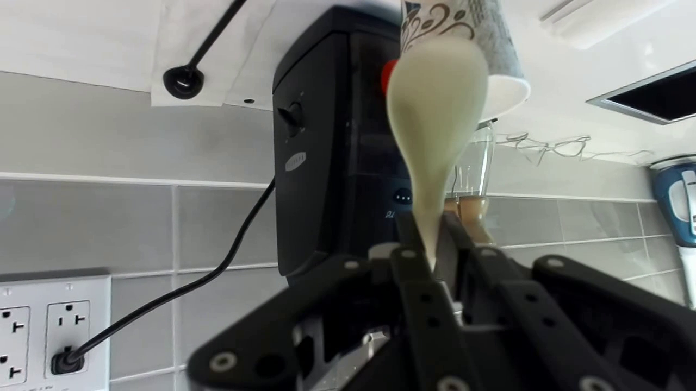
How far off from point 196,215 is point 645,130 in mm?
850

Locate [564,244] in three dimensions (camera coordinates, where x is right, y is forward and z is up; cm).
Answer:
(50.0, 93.7, -11.1)

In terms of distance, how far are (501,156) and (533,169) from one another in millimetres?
115

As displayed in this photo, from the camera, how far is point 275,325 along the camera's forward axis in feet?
0.303

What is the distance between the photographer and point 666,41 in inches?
17.43

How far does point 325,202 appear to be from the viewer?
1.044 ft

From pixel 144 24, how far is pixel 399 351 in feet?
1.182

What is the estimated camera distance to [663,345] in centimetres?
9.4

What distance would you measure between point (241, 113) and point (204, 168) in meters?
0.089

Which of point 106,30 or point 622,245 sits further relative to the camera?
point 622,245

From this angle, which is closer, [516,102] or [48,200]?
[516,102]

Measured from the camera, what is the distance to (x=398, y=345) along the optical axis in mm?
89

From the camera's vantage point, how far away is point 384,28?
34.6 cm

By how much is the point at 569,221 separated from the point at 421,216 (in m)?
0.943

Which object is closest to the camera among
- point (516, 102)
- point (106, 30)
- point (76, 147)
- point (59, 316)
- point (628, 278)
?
point (516, 102)

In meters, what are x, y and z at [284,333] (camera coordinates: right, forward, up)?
(-0.015, 0.090, -0.031)

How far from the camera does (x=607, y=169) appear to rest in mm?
1074

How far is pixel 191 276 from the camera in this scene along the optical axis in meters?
0.459

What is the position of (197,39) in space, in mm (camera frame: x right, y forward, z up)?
(-141, 366, 144)

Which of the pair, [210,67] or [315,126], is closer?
[315,126]

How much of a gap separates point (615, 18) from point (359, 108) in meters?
0.252

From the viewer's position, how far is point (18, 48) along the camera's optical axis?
357mm

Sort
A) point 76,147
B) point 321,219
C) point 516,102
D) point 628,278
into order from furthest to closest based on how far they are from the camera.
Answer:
point 628,278, point 76,147, point 321,219, point 516,102
